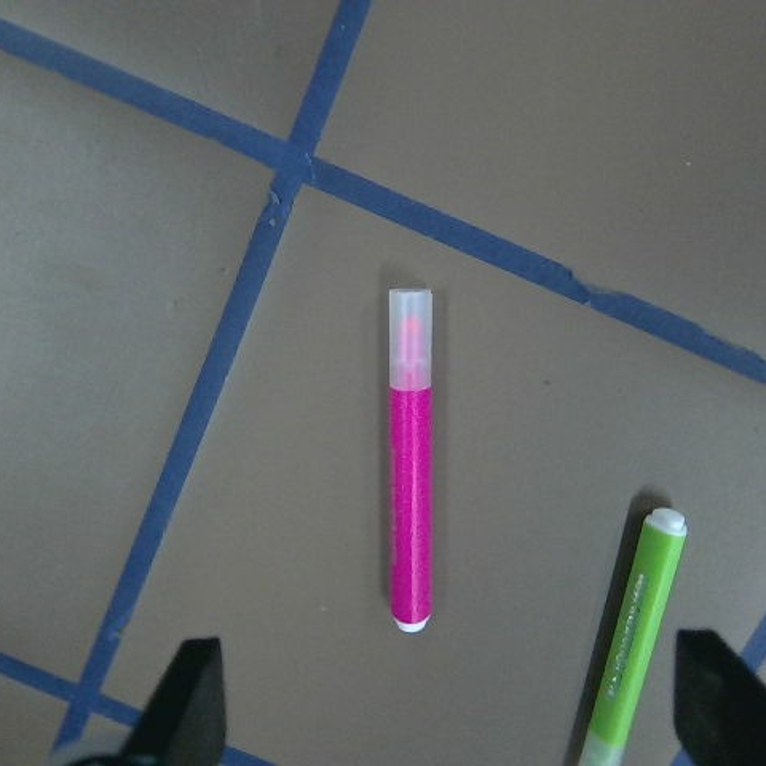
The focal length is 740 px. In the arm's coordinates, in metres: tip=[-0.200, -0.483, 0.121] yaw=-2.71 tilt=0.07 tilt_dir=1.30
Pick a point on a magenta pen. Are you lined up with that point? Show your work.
Magenta pen: pixel (409, 304)
Spot straight below the gripper: (437, 480)
Gap right in the image: about -0.008 m
Gap up in the image: about 0.068 m
Image right, in the arm's axes = (cos(yaw), sin(yaw)) = (cos(-2.71), sin(-2.71)) = (-0.908, -0.418)
Image up, in the arm's axes = (-sin(yaw), cos(yaw)) = (0.418, -0.908)
Move = gap right * image right + gap up * image up = -0.008 * (-0.908, -0.418) + 0.068 * (0.418, -0.908) = (0.036, -0.058) m
Goal = tip + move = (-0.200, -0.483) + (0.036, -0.058) = (-0.164, -0.541) m
Distance to move = sqrt(0.036^2 + (-0.058)^2) = 0.068 m
Lined up (within 0.02 m)? 0.068 >= 0.02, so no
